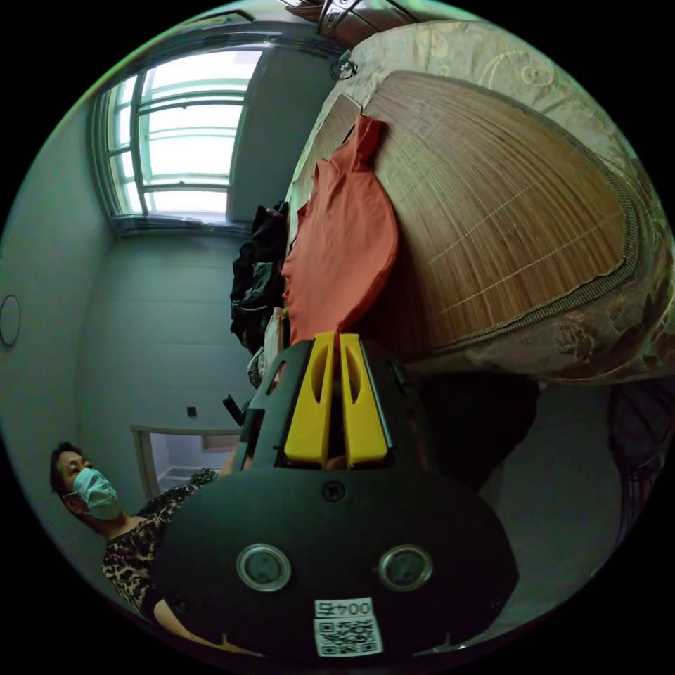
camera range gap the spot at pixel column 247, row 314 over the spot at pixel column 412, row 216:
3 ft.
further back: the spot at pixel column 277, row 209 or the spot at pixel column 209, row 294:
The spot at pixel column 209, row 294.
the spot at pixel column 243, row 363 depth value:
7 ft.
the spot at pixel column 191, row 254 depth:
7 ft.
